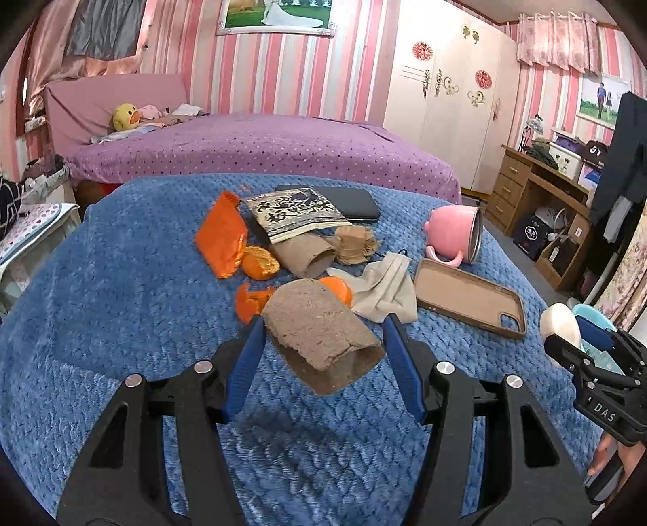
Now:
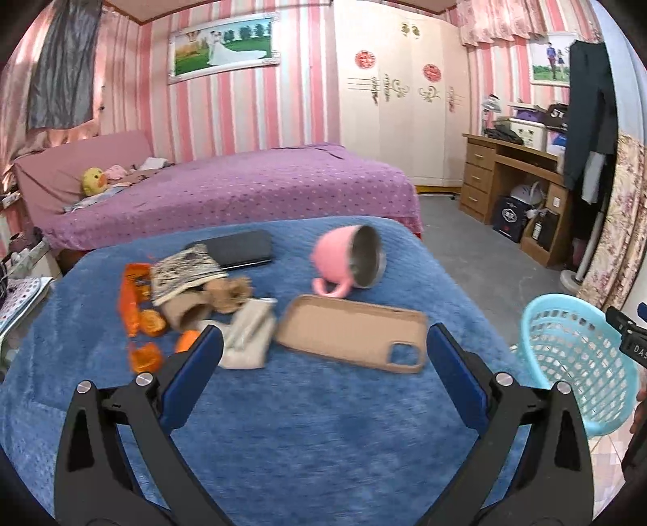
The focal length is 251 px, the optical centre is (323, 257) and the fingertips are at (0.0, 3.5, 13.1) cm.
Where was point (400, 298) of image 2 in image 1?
[498, 278]
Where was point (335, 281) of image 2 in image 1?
[445, 252]
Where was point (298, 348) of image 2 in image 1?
[435, 307]
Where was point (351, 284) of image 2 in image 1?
[463, 257]
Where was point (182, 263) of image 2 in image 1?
[296, 202]
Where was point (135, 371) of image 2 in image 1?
[245, 319]
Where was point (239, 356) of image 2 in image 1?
[399, 309]
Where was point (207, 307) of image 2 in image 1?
[334, 254]
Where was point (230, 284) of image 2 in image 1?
[368, 234]
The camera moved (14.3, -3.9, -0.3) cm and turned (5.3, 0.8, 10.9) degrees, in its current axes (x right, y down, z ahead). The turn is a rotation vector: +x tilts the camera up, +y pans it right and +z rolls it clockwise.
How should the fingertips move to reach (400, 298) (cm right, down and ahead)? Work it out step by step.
Same point in image 1: (498, 278)
Lens distortion: too large to triangulate
Estimated depth ≈ 28.1 cm
Right of the camera ≈ 9.1 cm
Down from the camera ≈ 4.8 cm
From the fingertips = (right, down, depth) − fingertips = (9.1, 4.8, 28.1) − (0.0, 3.5, 13.1) = (9.1, 1.3, 15.0) cm
Would closing now pinch that exact spot? no
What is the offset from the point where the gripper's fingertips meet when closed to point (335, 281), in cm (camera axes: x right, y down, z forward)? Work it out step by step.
Same point in image 1: (445, 252)
Lens distortion: too large to triangulate
Estimated depth ≈ 30.5 cm
Right of the camera = (x − centre x) × depth / focal length = (335 − 323) × 30.5 / 251 = 1.5 cm
Down from the camera = (y − centre y) × depth / focal length = (281 − 257) × 30.5 / 251 = 2.9 cm
From the fingertips = (right, down, depth) − fingertips = (1.5, 2.9, 30.5) − (0.0, 3.5, 13.1) = (1.5, -0.6, 17.4) cm
Would closing now pinch that exact spot? no
